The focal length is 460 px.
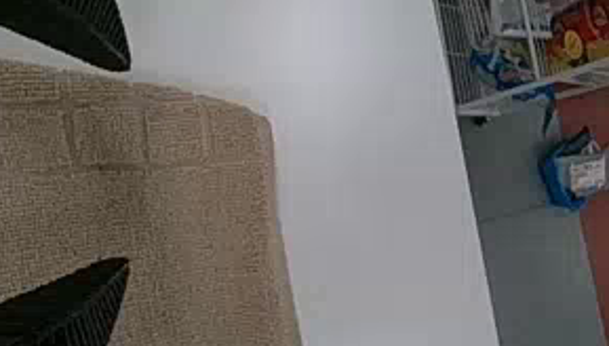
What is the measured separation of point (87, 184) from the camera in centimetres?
20.6

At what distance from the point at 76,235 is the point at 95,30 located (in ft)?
0.33

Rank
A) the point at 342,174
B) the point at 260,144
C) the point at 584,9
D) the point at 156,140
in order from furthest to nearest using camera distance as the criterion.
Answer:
the point at 584,9 → the point at 342,174 → the point at 260,144 → the point at 156,140

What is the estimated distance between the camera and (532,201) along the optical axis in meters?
1.70

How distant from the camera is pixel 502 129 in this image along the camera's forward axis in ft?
5.47

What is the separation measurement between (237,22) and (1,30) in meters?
0.12

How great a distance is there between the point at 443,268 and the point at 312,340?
11.1 cm

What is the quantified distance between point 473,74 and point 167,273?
148.9 centimetres

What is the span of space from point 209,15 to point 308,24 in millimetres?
65

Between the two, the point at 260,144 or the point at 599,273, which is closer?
the point at 260,144

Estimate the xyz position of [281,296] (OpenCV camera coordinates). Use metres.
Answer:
(-0.012, 0.065, 0.243)

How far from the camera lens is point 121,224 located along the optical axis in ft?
0.69

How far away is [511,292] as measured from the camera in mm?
1574

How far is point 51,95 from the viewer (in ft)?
0.65

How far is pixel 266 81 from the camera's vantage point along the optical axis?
26.2cm

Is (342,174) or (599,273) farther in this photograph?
(599,273)

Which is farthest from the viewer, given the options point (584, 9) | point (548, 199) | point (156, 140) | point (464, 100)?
point (548, 199)

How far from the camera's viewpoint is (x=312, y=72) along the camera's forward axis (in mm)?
280

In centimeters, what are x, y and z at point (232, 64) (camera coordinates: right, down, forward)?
(-4.0, -6.0, 25.2)

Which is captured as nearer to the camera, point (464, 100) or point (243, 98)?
point (243, 98)

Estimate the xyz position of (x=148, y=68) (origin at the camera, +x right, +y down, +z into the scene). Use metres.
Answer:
(-0.078, -0.053, 0.228)

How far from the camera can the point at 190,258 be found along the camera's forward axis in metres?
0.22

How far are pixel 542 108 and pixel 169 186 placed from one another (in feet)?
6.27
